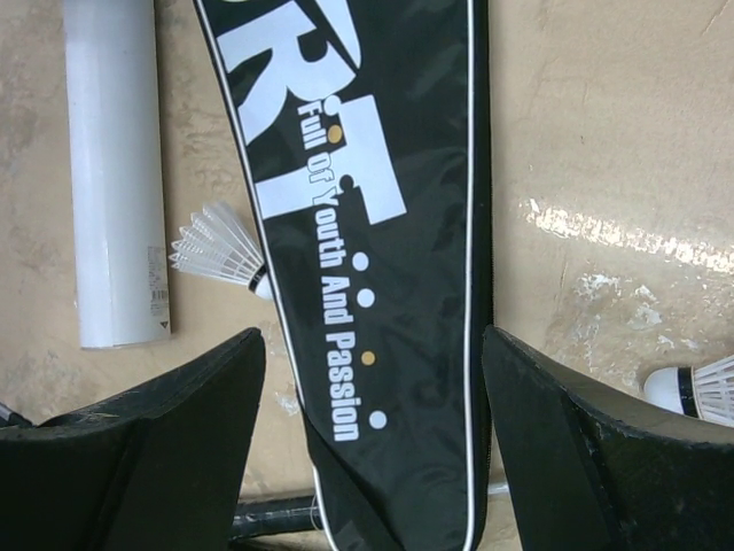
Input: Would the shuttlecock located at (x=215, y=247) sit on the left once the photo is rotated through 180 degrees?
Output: no
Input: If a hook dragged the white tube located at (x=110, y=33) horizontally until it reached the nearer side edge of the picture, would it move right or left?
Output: left
